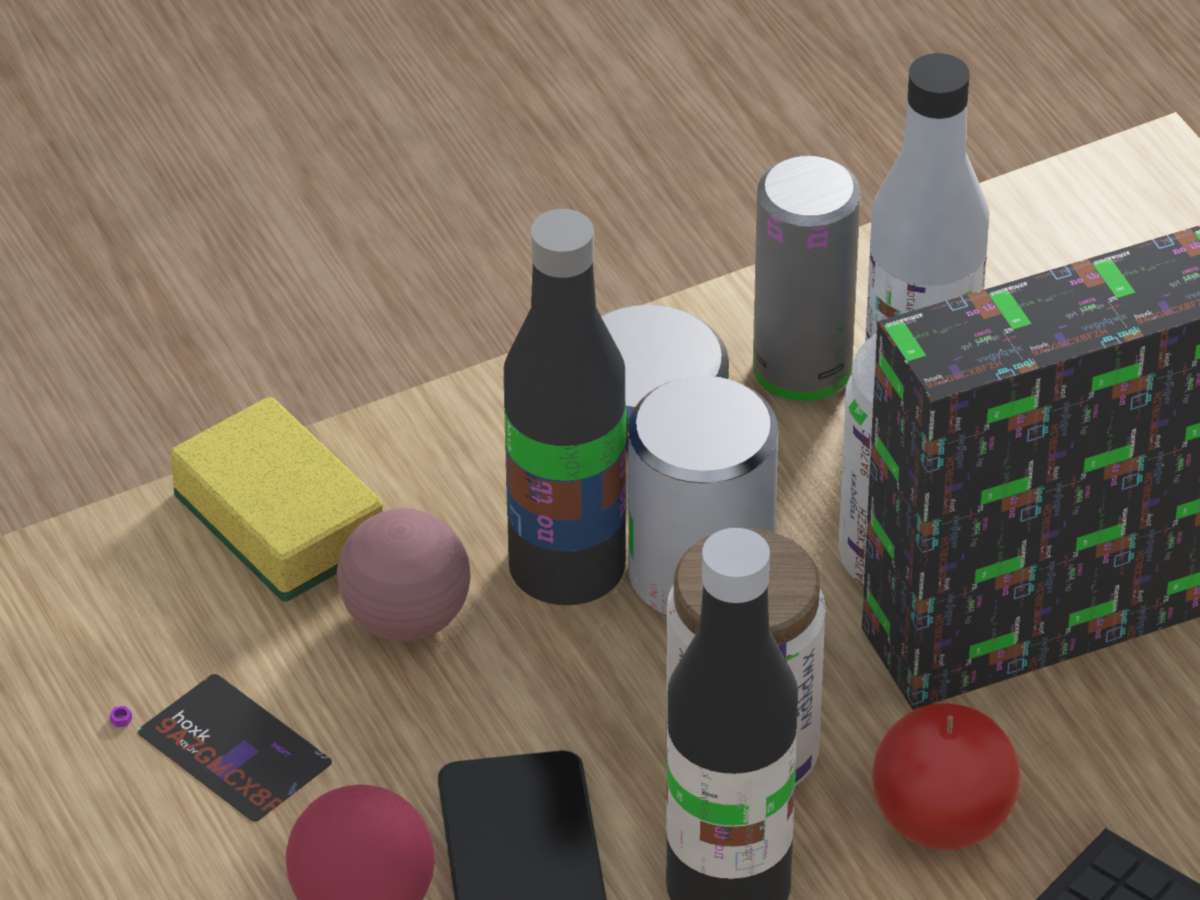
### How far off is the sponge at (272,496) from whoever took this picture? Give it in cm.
239 cm

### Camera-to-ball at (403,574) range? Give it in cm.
232 cm

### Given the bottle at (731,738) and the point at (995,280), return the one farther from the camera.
the point at (995,280)

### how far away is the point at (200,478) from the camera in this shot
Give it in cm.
240 cm

